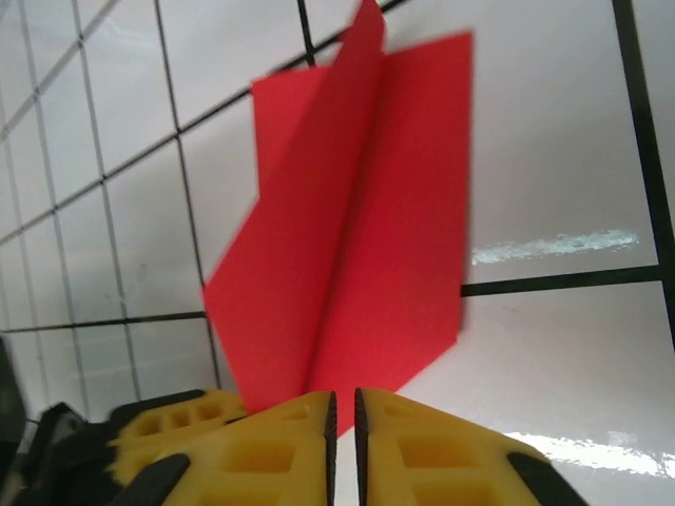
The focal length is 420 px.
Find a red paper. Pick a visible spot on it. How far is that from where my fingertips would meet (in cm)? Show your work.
Where the fingertips would meet: pixel (346, 411), depth ≈ 9.3 cm
Red paper: pixel (331, 294), depth ≈ 16.3 cm
Ahead = object depth - fingertip depth = 16.3 - 9.3 = 7.0 cm
Right of the fingertips ≈ -0.4 cm
Down from the fingertips ≈ -2.0 cm
Distance = sqrt(ahead^2 + right^2 + down^2) = sqrt(7.0^2 + (-0.4)^2 + (-2.0)^2) = 7.3 cm
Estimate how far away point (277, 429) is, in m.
0.071
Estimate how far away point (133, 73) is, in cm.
25.0
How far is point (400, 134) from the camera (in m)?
0.142
